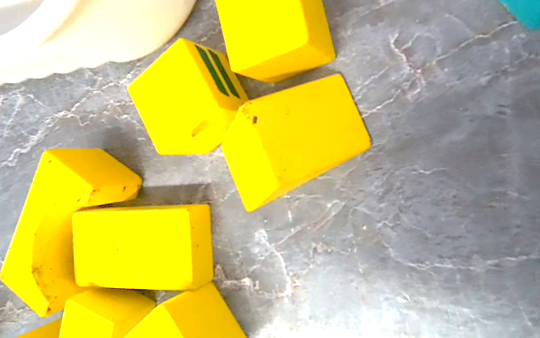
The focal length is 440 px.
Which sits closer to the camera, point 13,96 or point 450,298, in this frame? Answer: Point 450,298.
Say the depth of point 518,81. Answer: 136 millimeters.
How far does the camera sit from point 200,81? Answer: 156 millimeters.
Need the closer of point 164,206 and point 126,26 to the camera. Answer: Point 126,26.
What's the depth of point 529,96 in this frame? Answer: 134 millimeters.
